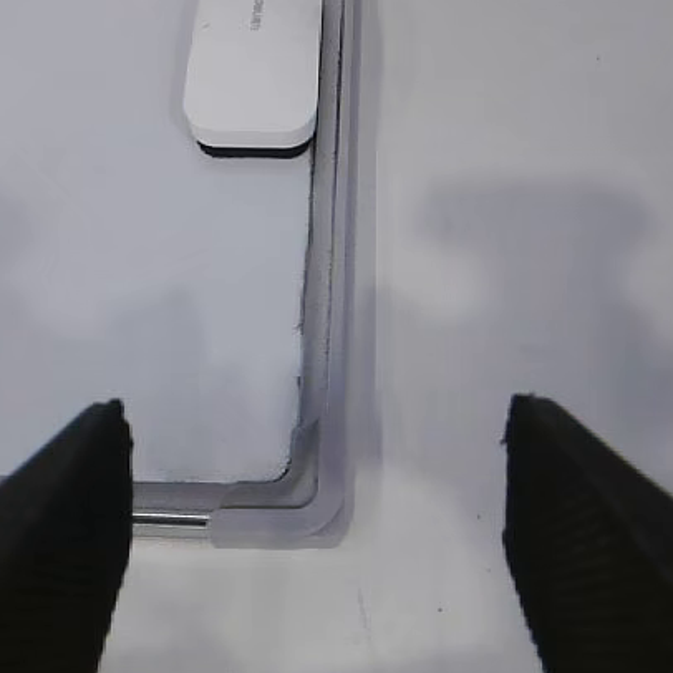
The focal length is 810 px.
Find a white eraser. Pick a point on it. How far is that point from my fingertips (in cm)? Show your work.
Where the fingertips would meet: at (314, 450), depth ≈ 12.1 cm
White eraser: at (249, 103), depth ≈ 37.2 cm
Forward = object depth - fingertip depth = 37.2 - 12.1 = 25.1 cm
Right of the fingertips ≈ -3.2 cm
Down from the fingertips ≈ -10.6 cm
Distance = √(forward² + right² + down²) = √(25.1² + (-3.2)² + (-10.6)²) = 27.4 cm
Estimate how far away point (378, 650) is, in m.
0.276
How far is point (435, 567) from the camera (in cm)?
29.0
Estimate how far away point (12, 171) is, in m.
0.386
